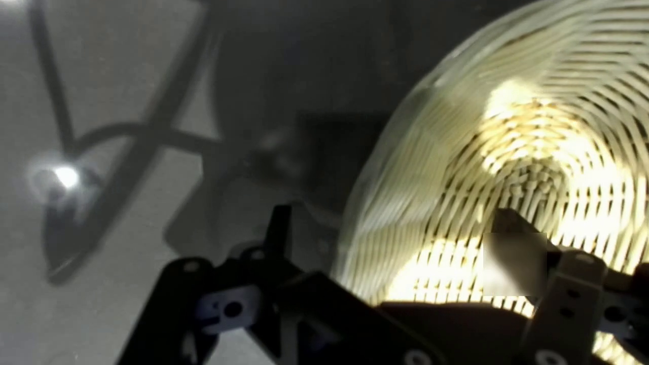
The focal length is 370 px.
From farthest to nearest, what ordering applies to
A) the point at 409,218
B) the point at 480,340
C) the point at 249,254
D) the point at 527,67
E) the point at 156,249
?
the point at 156,249 > the point at 409,218 > the point at 527,67 > the point at 249,254 > the point at 480,340

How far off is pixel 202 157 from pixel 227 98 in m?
0.031

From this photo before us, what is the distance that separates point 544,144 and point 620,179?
0.037 m

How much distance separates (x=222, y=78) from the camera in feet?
0.530

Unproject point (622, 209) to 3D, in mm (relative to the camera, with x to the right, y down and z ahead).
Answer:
(133, 11, 167)

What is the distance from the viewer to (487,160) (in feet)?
0.554

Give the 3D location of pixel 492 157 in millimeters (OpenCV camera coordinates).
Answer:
(76, -12, 168)

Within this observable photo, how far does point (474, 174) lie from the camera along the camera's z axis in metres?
0.171

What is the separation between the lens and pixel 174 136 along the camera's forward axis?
0.171 meters

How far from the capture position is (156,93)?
0.539ft

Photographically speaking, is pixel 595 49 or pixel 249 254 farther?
pixel 595 49

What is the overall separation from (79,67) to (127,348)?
135mm

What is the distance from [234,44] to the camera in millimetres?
157

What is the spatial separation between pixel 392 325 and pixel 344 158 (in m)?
0.104

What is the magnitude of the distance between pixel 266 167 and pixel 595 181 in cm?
14.9

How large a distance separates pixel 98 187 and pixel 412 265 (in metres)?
0.158

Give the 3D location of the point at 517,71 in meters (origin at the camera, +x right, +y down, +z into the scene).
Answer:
(0.074, -0.044, 0.144)

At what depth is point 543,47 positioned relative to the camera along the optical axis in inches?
5.43

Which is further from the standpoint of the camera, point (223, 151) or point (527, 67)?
point (223, 151)

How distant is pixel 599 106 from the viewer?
15.9 cm

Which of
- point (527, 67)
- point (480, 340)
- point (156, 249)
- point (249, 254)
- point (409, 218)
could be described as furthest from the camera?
point (156, 249)

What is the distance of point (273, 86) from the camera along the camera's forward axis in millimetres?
162

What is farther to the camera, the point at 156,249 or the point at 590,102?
the point at 156,249
